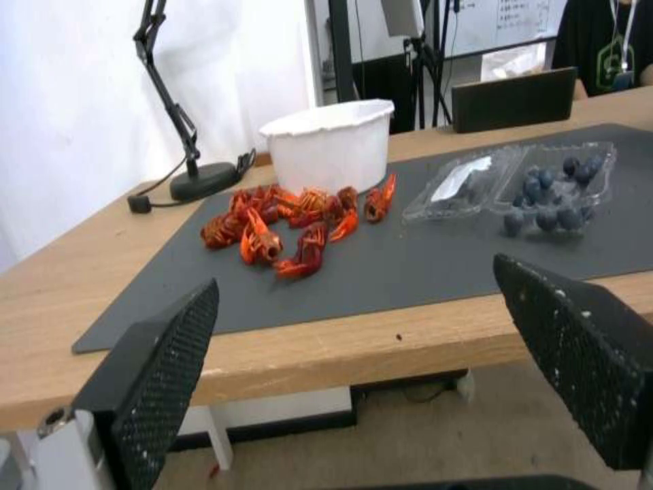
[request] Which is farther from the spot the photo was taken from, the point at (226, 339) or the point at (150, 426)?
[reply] The point at (226, 339)
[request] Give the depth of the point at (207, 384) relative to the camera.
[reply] Roughly 10.3 in
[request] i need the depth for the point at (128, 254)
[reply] Roughly 19.4 in
